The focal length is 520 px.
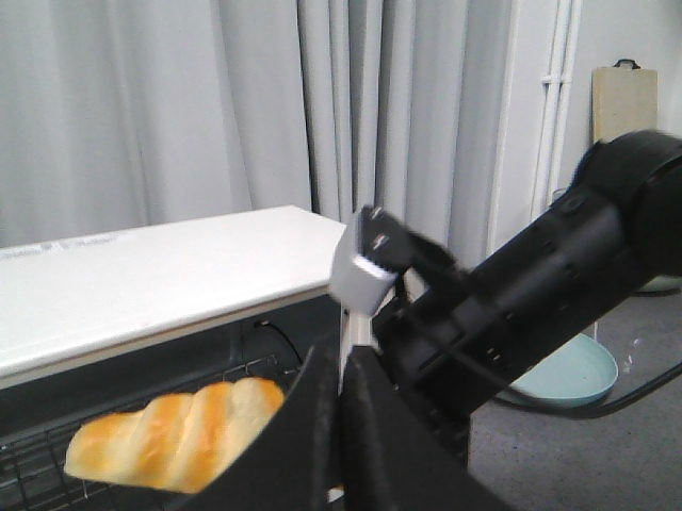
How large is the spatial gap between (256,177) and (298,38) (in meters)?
0.195

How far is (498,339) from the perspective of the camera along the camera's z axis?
0.794 ft

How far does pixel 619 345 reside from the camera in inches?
27.11

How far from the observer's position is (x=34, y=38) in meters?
0.522

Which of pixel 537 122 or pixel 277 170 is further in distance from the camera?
pixel 537 122

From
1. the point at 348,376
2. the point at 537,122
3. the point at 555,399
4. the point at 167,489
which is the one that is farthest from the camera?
the point at 537,122

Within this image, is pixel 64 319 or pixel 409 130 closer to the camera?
pixel 64 319

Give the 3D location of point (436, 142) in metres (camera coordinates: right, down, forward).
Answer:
(0.159, -0.155, 0.882)

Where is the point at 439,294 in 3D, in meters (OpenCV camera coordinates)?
(0.047, 0.029, 0.252)

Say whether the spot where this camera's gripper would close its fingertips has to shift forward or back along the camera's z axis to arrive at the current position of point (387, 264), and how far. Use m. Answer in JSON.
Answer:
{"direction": "forward", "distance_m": 0.104}

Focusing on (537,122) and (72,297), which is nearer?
(72,297)

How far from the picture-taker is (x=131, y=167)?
0.617 meters

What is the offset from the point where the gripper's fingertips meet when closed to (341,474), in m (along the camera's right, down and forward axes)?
(0.000, 0.011, -0.020)

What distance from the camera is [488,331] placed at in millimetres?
241

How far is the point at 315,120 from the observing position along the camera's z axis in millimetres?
738

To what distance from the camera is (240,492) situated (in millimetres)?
63

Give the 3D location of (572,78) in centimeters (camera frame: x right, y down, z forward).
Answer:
(44.3, -29.9, 101.5)

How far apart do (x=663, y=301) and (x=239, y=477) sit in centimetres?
90.6

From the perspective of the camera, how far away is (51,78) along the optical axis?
0.529m

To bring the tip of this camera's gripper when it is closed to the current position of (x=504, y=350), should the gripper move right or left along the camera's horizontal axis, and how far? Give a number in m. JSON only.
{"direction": "right", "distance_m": 0.076}

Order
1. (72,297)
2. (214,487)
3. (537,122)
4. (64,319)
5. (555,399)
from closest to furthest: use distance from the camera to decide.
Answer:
1. (214,487)
2. (64,319)
3. (72,297)
4. (555,399)
5. (537,122)

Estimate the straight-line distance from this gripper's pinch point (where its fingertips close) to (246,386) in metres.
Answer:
0.201

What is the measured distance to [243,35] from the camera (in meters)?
0.677

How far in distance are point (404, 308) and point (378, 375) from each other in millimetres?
165

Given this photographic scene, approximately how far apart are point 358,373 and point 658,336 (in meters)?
0.752

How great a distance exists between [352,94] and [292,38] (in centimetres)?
12.0

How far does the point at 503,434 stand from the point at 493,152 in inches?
22.35
